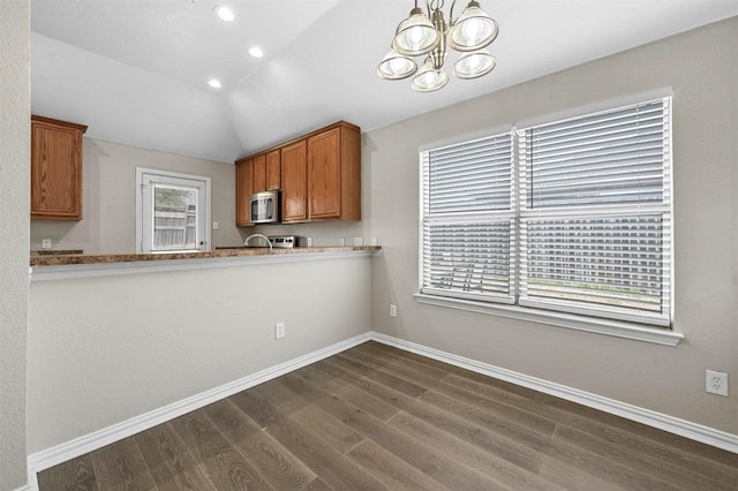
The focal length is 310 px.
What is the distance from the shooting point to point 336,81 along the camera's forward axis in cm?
306

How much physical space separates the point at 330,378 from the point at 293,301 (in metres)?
0.71

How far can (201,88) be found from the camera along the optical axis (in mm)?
3775

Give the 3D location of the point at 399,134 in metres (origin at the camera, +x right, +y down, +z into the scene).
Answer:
(0.32, -1.16, 3.20)

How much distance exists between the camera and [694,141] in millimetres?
1765

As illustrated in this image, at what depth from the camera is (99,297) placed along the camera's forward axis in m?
1.69

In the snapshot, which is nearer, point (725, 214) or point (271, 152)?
point (725, 214)

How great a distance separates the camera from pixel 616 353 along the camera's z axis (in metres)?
2.00

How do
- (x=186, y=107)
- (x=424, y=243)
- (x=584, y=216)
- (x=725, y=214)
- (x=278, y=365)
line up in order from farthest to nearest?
(x=186, y=107)
(x=424, y=243)
(x=278, y=365)
(x=584, y=216)
(x=725, y=214)

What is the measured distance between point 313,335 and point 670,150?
2.89m

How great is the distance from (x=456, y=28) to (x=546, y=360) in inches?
88.2

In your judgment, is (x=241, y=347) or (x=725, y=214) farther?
(x=241, y=347)

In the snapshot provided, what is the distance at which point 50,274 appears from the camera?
153 centimetres

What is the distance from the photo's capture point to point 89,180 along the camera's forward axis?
150 inches

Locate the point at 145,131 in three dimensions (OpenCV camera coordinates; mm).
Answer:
(-2925, -1489, 4016)

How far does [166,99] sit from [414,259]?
3572 mm

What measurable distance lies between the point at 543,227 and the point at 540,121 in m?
0.80

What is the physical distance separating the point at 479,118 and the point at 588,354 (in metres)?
2.00

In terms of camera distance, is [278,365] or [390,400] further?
[278,365]

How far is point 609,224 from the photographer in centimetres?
205

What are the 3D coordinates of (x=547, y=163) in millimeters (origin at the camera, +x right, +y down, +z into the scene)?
(1347, -623, 2316)

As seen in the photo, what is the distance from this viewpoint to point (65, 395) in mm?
1600

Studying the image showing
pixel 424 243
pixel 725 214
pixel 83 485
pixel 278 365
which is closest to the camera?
pixel 83 485
